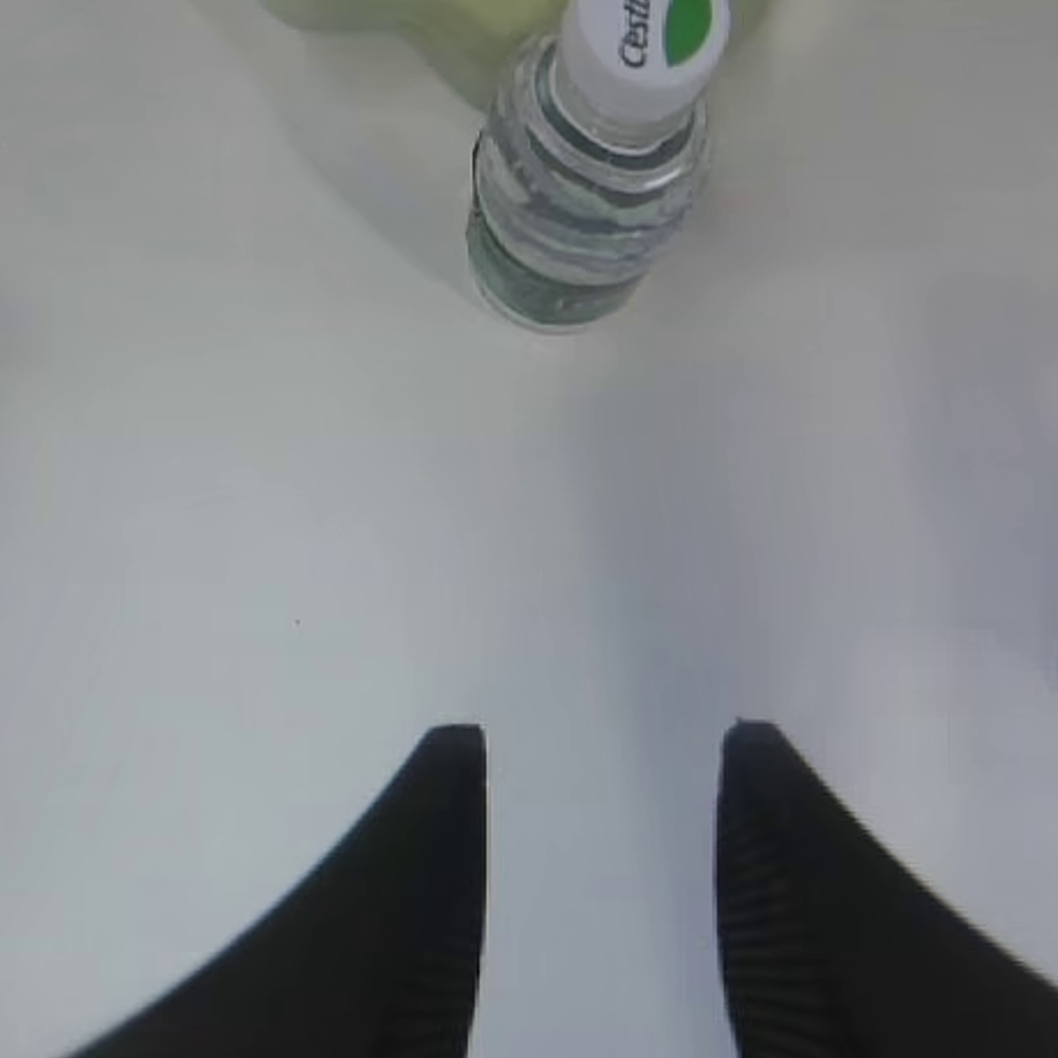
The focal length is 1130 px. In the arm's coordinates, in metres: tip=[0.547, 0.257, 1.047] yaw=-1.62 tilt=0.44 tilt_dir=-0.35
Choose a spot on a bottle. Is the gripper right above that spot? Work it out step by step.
Bottle: pixel (593, 141)
Going straight down, the gripper lands at: (482, 651)
Error right in the image ≈ 0.016 m
Error up in the image ≈ 0.124 m
Image right, in the arm's axes = (cos(yaw), sin(yaw)) = (cos(-1.62), sin(-1.62)) = (-0.049, -0.999)
Image up, in the arm's axes = (-sin(yaw), cos(yaw)) = (0.999, -0.049)
Move = error right × image right + error up × image up = 0.016 × (-0.049, -0.999) + 0.124 × (0.999, -0.049) = (0.123, -0.022) m
New position = tip + move = (0.547, 0.257) + (0.123, -0.022) = (0.670, 0.235) m
Length of the move = √(0.123² + (-0.022)²) = 0.125 m
Lined up (within 0.02 m)? 0.125 ≥ 0.02, so no
